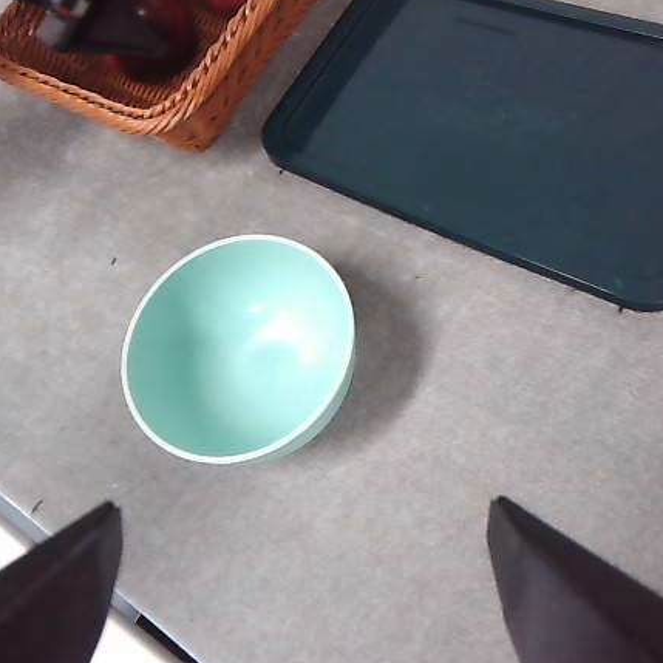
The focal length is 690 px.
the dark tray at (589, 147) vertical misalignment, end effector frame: 40 mm up
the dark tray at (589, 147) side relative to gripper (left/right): right
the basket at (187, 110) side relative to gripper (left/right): left
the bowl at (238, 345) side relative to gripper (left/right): left
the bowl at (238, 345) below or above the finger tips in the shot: above
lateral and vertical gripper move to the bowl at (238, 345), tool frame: 37 mm left; 64 mm down
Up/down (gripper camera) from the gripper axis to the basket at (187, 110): up
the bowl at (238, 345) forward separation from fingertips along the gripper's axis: 262 mm
